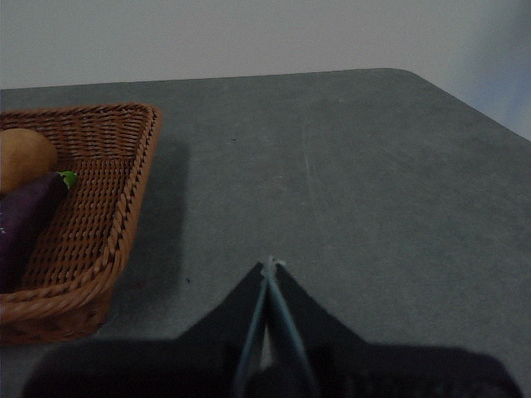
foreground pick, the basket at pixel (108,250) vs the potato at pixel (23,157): The basket.
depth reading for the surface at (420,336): 24.5 centimetres.
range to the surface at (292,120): 53.8 centimetres.
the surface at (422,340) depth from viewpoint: 24.2 centimetres.
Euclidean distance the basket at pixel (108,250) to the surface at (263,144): 28.8 centimetres.
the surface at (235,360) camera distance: 6.7 centimetres.
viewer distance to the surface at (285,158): 44.4 centimetres.
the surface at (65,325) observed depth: 22.3 centimetres.
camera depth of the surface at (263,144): 47.3 centimetres.
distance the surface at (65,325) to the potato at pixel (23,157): 17.8 centimetres.
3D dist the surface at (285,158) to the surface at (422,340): 25.8 centimetres.
